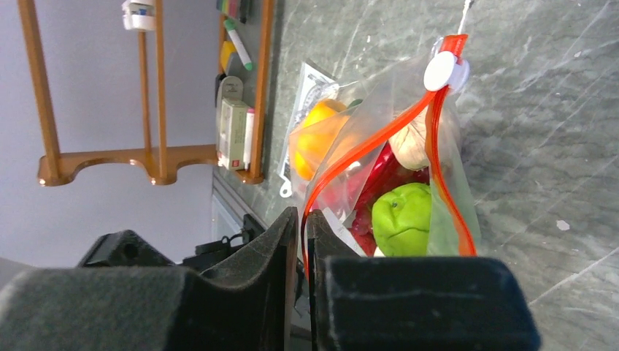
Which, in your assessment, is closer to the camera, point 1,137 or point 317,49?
point 317,49

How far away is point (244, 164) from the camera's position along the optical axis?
547 millimetres

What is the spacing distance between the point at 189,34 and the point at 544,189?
61.8cm

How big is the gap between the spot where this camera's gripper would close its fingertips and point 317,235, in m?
0.05

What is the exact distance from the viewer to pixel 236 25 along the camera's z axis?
1.755ft

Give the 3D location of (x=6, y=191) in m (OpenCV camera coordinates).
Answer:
(-0.532, 0.029, 0.540)

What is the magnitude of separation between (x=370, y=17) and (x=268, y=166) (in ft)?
0.97

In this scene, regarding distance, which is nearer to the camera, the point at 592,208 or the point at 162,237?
the point at 592,208

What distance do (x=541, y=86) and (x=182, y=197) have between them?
2.341ft

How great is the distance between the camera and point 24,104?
512 millimetres

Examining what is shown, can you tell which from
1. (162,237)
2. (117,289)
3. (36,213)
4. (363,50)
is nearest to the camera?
(117,289)

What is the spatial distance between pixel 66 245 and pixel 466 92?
29.64 inches

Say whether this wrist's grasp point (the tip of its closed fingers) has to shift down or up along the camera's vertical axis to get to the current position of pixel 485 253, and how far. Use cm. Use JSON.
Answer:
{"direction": "down", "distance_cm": 4.6}

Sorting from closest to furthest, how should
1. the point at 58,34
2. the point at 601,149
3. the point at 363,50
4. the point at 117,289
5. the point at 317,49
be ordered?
the point at 117,289 < the point at 601,149 < the point at 363,50 < the point at 317,49 < the point at 58,34

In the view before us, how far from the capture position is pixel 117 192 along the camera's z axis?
2.130 feet

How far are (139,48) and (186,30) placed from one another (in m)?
0.11

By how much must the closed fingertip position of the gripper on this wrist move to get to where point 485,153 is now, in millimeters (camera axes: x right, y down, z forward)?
(140, -35, 99)

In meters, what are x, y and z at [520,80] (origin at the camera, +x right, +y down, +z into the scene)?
(0.146, -0.067, 0.223)

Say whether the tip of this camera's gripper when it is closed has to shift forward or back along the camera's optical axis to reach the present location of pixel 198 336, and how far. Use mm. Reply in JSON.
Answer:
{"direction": "back", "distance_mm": 114}

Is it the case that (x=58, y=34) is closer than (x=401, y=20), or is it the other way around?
(x=401, y=20)

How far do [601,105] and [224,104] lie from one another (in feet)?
1.56

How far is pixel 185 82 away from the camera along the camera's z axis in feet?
2.06

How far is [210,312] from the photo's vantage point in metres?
0.04

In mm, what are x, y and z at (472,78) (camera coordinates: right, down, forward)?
(125, -76, 250)

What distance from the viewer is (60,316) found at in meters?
0.03

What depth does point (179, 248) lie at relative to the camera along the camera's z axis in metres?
0.79

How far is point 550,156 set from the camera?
0.702 ft
